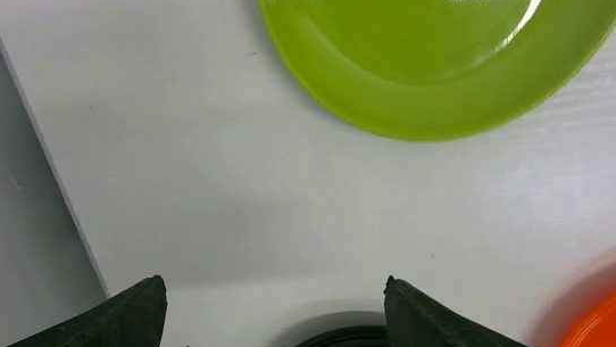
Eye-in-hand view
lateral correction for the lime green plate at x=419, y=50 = right
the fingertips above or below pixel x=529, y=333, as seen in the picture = above
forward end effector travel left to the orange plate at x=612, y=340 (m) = 0.033
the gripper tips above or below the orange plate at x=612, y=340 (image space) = above
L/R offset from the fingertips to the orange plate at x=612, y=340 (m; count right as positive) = 0.190
